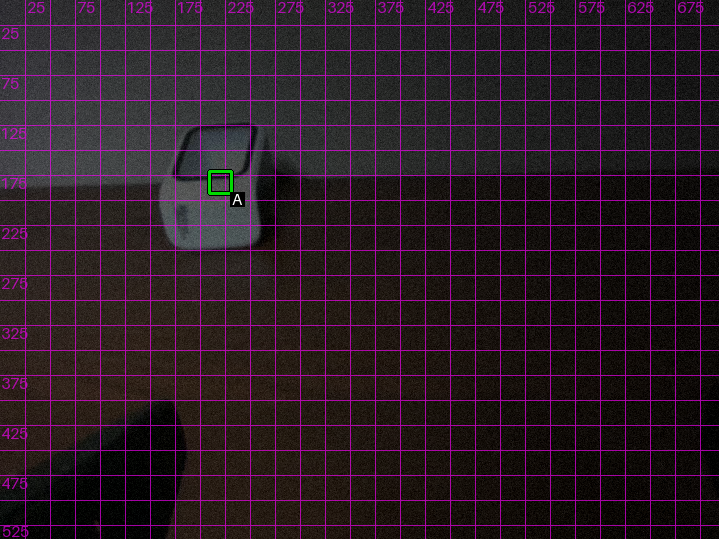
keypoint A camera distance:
45.5 cm
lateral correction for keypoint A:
left
